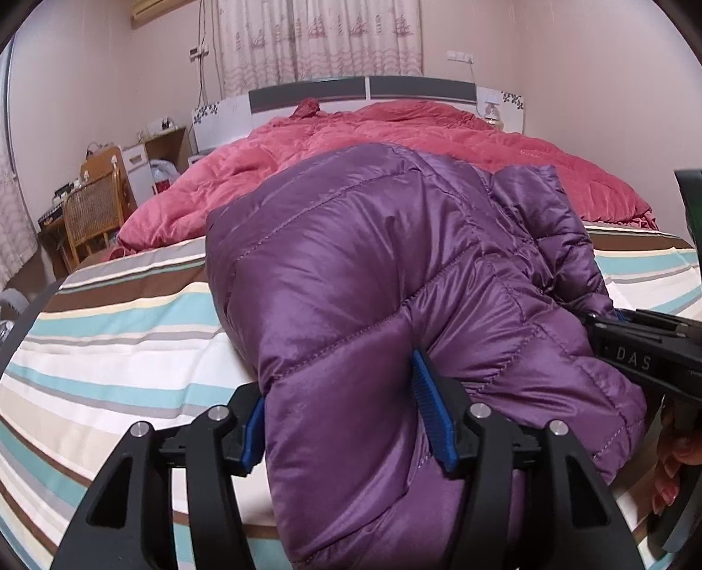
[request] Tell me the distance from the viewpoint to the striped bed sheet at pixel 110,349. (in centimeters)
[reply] 23.0
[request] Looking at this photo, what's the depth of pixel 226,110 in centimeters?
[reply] 177.0
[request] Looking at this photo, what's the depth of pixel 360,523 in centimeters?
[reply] 7.7
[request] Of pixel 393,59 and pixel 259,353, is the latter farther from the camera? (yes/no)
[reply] No
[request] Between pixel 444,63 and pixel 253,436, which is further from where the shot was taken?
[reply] pixel 444,63
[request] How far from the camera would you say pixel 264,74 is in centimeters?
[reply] 165.7
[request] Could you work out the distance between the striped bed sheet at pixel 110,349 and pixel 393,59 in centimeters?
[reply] 241.8
